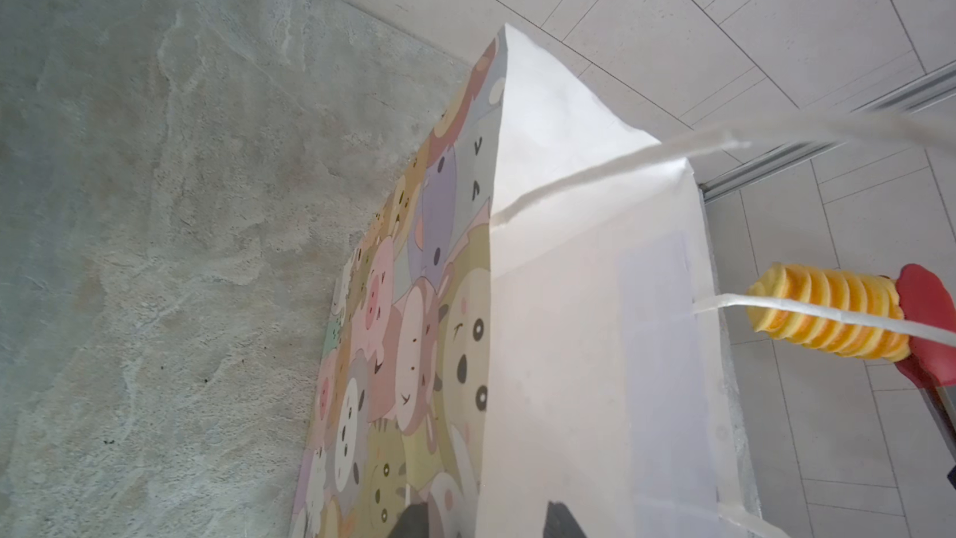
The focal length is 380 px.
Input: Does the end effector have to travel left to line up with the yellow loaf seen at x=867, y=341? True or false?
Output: False
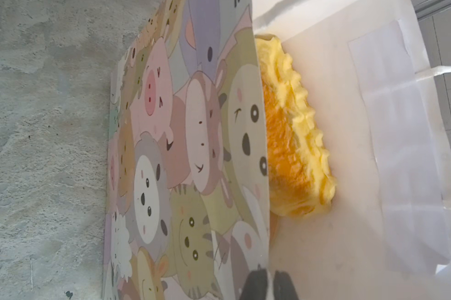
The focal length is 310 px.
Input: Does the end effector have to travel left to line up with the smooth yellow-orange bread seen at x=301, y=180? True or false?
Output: False
